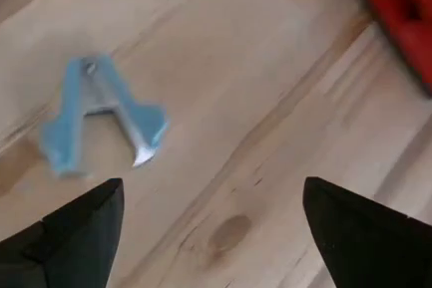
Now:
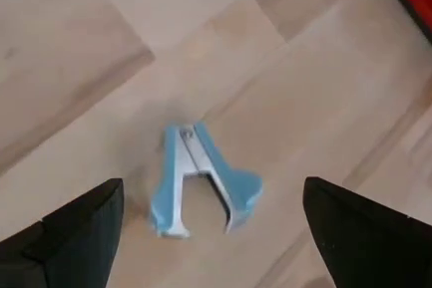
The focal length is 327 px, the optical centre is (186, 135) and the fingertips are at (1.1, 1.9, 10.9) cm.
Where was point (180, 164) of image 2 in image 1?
[81, 100]
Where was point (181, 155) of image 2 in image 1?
[82, 91]
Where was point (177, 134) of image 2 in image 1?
[78, 66]
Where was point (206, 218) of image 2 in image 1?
[109, 154]
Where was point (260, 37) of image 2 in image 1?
out of view
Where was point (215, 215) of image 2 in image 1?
[119, 151]
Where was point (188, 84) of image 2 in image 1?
[94, 14]
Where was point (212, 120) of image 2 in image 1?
[120, 55]
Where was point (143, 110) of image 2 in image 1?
[43, 41]
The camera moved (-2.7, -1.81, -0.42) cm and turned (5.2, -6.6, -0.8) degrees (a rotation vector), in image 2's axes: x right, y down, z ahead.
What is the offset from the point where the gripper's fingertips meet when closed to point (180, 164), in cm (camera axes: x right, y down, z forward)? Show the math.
Same point in image 1: (81, 100)
Lens distortion: small
Without the rotation = (81, 100) rotated by (-5.2, 6.6, 0.8) degrees = (122, 129)
Shift in x = 122 - 180 = -58 px
Pixels from centre = 122 - 186 = -64 px
Depth = (focal length * move right - pixels from centre * move ahead) / shift = (327 * (-2.7) - (-64) * (-0.42)) / (-58) = (-882.9 - 26.88) / (-58) = -909.78 / (-58) = 15.7 cm
Right of the camera = (x - centre x) * depth / focal length = (180 - 186) * 15.7 / 327 = -0.3 cm
Down from the camera = (y - centre y) * depth / focal length = (164 - 135) * 15.7 / 327 = 1.4 cm
From the fingertips = (right, down, depth) - fingertips = (-0.3, 1.4, 15.7) - (1.1, 1.9, 10.9) = (-1.4, -0.5, 4.8) cm
If I closed now, would that point be between the fingertips? no
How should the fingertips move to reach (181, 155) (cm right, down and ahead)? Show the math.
Same point in image 1: (82, 91)
Lens distortion: small
Without the rotation = (82, 91) rotated by (-5.2, 6.6, 0.8) degrees = (123, 121)
Shift in x = 123 - 181 = -58 px
Pixels from centre = 123 - 186 = -63 px
Depth = (focal length * move right - pixels from centre * move ahead) / shift = (327 * (-2.7) - (-63) * (-0.42)) / (-58) = (-882.9 - 26.46) / (-58) = -909.36 / (-58) = 15.7 cm
Right of the camera = (x - centre x) * depth / focal length = (181 - 186) * 15.7 / 327 = -0.2 cm
Down from the camera = (y - centre y) * depth / focal length = (155 - 135) * 15.7 / 327 = 1.0 cm
From the fingertips = (right, down, depth) - fingertips = (-0.2, 1.0, 15.7) - (1.1, 1.9, 10.9) = (-1.3, -0.9, 4.8) cm
If I closed now, would that point be between the fingertips? no
